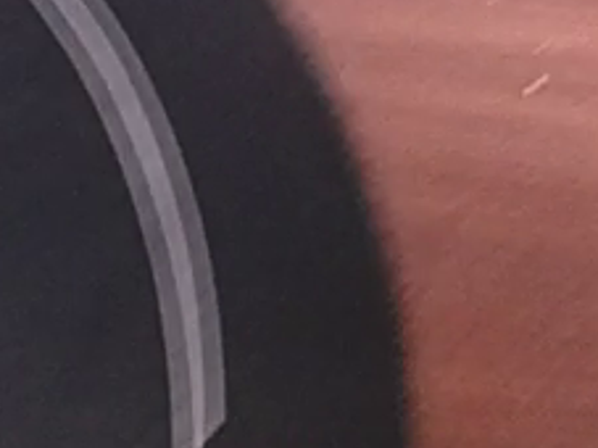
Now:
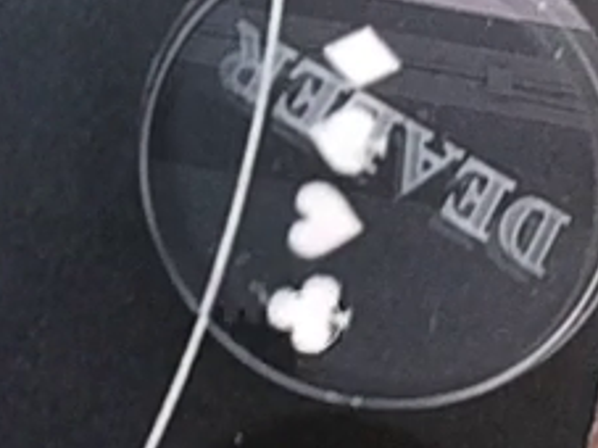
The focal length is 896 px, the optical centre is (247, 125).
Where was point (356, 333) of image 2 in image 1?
out of view
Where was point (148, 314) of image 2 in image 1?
out of view
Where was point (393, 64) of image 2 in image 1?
out of view
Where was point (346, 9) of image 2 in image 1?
out of view
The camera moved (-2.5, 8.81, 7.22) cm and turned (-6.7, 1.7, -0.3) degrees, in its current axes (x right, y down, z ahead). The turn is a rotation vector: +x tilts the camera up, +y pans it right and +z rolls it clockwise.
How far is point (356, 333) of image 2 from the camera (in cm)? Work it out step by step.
Match in image 1: out of view, so can't triangulate
Depth ≈ 10.2 cm
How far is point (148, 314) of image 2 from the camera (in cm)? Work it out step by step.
Match in image 1: out of view, so can't triangulate
Depth ≈ 10.5 cm
